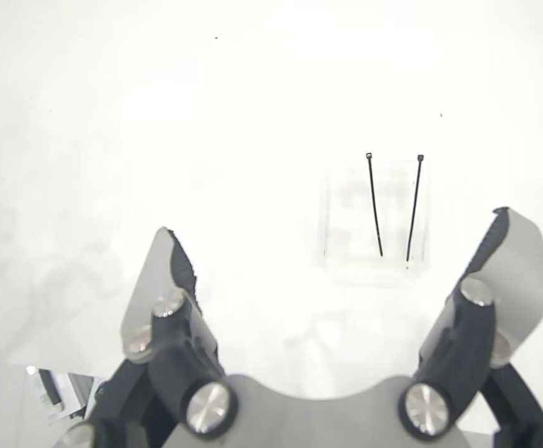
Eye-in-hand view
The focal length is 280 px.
(1) Could you estimate how far the spot at pixel (103, 285) is from the camera in mm? Return JSON.
Solution: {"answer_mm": 352}
(2) What depth would a depth sensor at the camera report for the spot at pixel (136, 113) in mm? Return JSON.
Solution: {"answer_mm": 334}
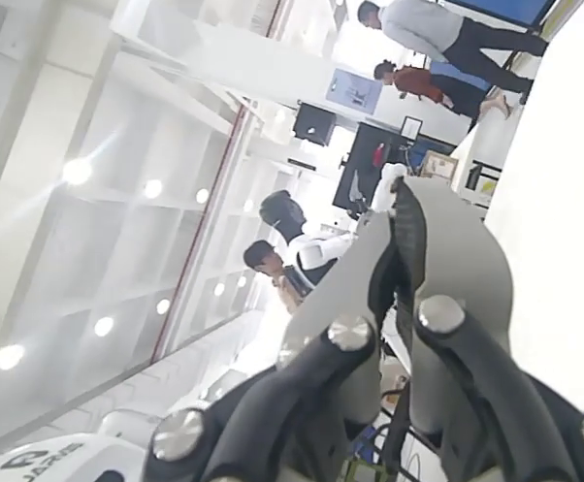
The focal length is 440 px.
(3) Could you estimate how far the spot at pixel (126, 208) is from the camera in mm? Return JSON.
Solution: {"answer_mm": 4931}
(4) What depth would a depth sensor at the camera report for the spot at pixel (322, 70) in mm? Return JSON.
Solution: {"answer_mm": 3887}
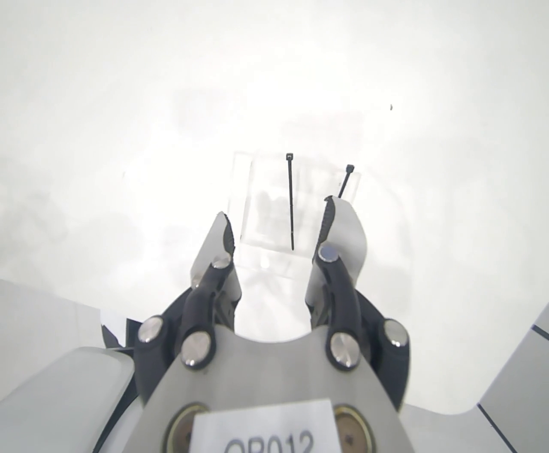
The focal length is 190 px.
(5) Could you estimate how far the spot at pixel (418, 280) is from the camera in mm? Return JSON.
Solution: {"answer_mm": 188}
(6) What depth would a depth sensor at the camera report for the spot at pixel (321, 137) in mm? Return JSON.
Solution: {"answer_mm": 168}
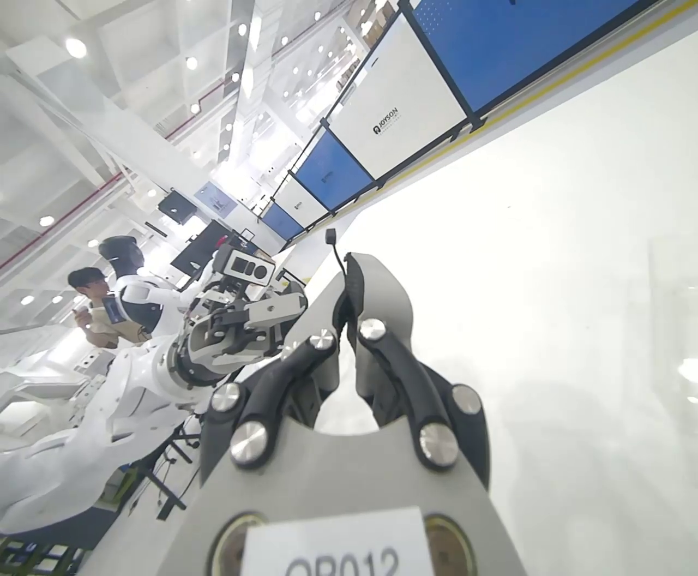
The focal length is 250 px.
(7) Could you estimate how far the spot at pixel (413, 196) is from the camera in mm? Return JSON.
Solution: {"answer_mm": 566}
(8) What depth would a depth sensor at the camera report for the spot at pixel (274, 333) in mm? Return JSON.
Solution: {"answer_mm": 226}
